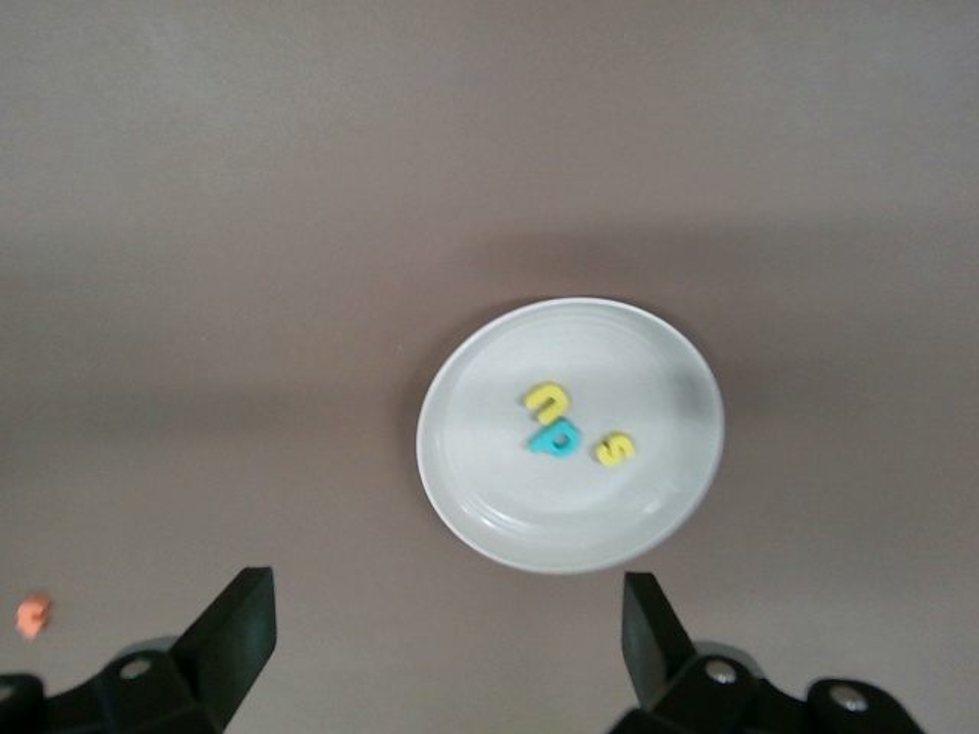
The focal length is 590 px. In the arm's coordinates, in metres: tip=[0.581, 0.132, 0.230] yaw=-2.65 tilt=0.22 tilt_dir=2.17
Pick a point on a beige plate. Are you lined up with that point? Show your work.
Beige plate: pixel (490, 488)
Going straight down, the gripper lands at: (463, 356)
Gap right in the picture ~ 0.015 m
Gap up in the picture ~ -0.103 m
Picture right, in the arm's axes = (cos(yaw), sin(yaw)) = (cos(-2.65), sin(-2.65)) = (-0.882, -0.472)
Picture up, in the arm's axes = (-sin(yaw), cos(yaw)) = (0.472, -0.882)
Move = gap right * picture right + gap up * picture up = 0.015 * (-0.882, -0.472) + (-0.103) * (0.472, -0.882) = (-0.062, 0.084) m
Goal = tip + move = (0.581, 0.132) + (-0.062, 0.084) = (0.519, 0.216) m
Distance to move = sqrt((-0.062)**2 + 0.084**2) = 0.104 m
Lined up (within 0.02 m)? 0.104 >= 0.02, so no
